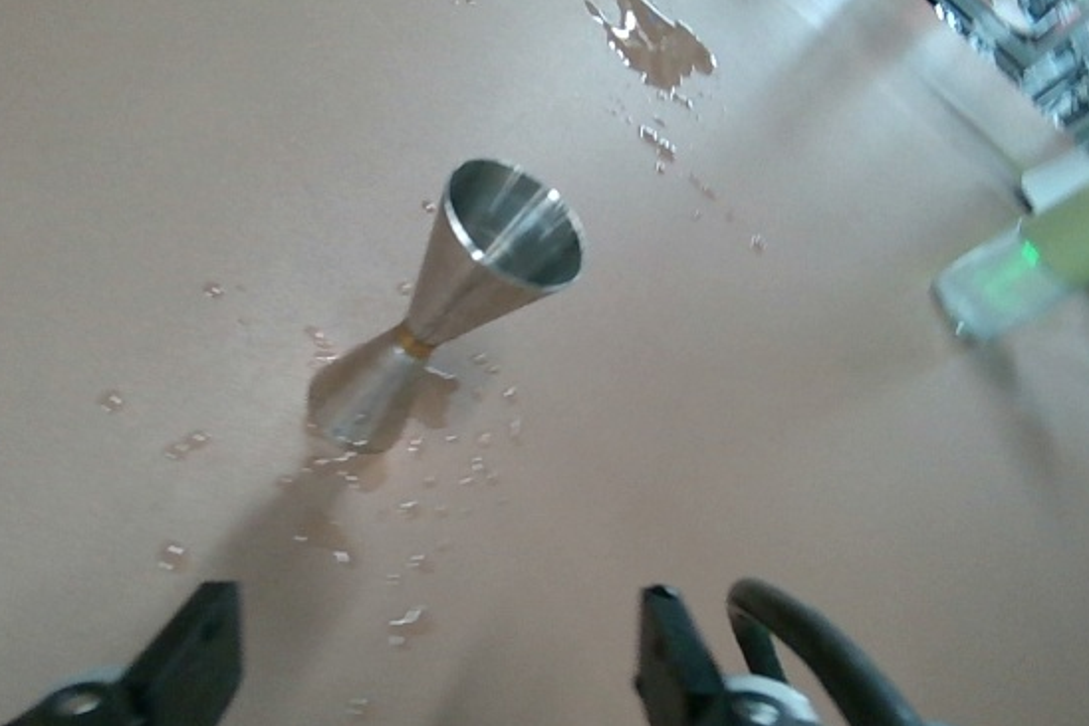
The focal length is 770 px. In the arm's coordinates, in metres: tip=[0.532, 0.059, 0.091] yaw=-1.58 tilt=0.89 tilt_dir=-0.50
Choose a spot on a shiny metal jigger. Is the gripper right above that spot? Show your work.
Shiny metal jigger: at (453, 308)
Spot straight below the gripper: (298, 720)
Gap right in the picture ≈ 0.006 m
Gap up in the picture ≈ 0.101 m
Picture right, in the arm's axes = (cos(yaw), sin(yaw)) = (cos(-1.58), sin(-1.58)) = (-0.009, -1.000)
Picture up, in the arm's axes = (-sin(yaw), cos(yaw)) = (1.000, -0.009)
Move = gap right × picture right + gap up × picture up = 0.006 × (-0.009, -1.000) + 0.101 × (1.000, -0.009) = (0.101, -0.007) m
Target = tip + move = (0.532, 0.059) + (0.101, -0.007) = (0.633, 0.052) m
Distance to move = √(0.101² + (-0.007)²) = 0.101 m
Lined up (within 0.02 m)? 0.101 ≥ 0.02, so no
